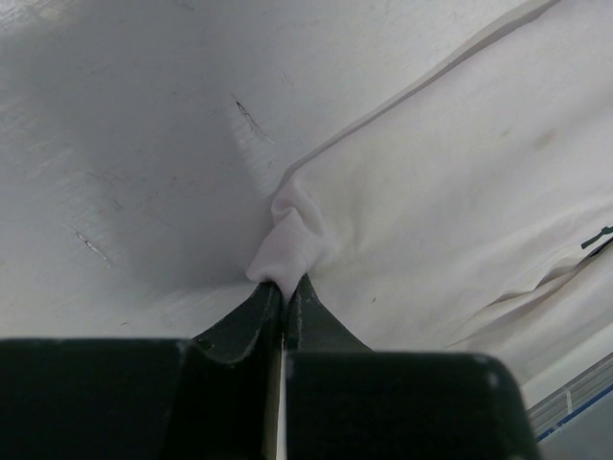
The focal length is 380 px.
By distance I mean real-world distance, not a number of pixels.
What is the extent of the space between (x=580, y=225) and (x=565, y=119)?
0.071m

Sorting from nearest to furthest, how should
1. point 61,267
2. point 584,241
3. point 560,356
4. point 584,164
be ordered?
point 61,267, point 584,164, point 584,241, point 560,356

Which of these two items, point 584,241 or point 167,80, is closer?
point 167,80

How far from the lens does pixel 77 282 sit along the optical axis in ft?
0.398

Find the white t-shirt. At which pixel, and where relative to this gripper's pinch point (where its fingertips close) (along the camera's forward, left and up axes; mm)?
[460, 192], offset (13, -73, 35)

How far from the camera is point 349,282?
16.6 cm

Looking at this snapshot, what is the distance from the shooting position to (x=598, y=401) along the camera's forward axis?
412 millimetres

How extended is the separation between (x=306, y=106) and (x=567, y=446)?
22.37 inches

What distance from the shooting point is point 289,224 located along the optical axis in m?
0.136

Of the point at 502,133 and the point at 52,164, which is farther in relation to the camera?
the point at 502,133

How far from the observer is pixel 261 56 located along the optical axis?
106mm

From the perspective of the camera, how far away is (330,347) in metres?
0.075

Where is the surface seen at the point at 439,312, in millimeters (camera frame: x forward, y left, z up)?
(202, -72, -43)

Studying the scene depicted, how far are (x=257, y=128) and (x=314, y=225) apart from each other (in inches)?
1.65

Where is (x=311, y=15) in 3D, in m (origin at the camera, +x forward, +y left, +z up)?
(0.105, -0.002, 0.061)

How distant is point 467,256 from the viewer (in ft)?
0.609

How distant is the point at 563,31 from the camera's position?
0.450 ft

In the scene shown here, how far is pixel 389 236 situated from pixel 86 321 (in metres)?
0.120
